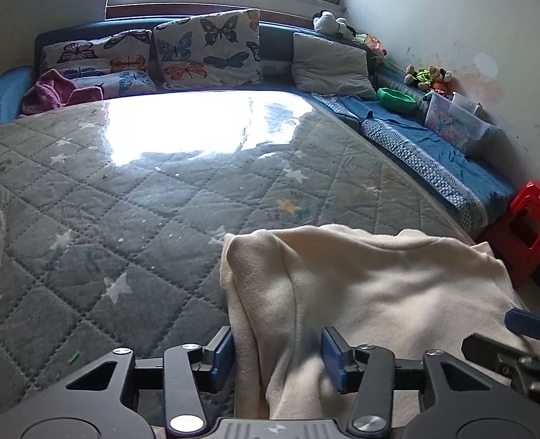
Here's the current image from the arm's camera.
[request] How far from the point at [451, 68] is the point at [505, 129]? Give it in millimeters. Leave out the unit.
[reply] 580
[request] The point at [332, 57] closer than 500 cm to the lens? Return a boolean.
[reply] true
